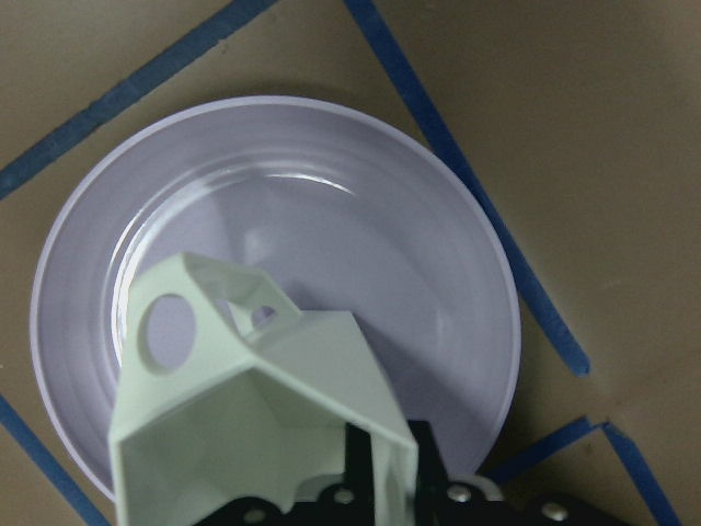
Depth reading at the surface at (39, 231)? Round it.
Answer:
about 22 centimetres
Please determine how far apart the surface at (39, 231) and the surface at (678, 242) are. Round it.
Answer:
about 29 centimetres
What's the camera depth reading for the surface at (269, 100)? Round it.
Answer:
about 20 centimetres
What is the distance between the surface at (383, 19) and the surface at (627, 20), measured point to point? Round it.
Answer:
about 10 centimetres
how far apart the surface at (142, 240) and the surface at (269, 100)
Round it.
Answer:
about 8 centimetres
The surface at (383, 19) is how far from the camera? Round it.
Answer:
about 21 centimetres
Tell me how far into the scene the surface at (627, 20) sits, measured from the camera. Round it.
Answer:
about 21 centimetres
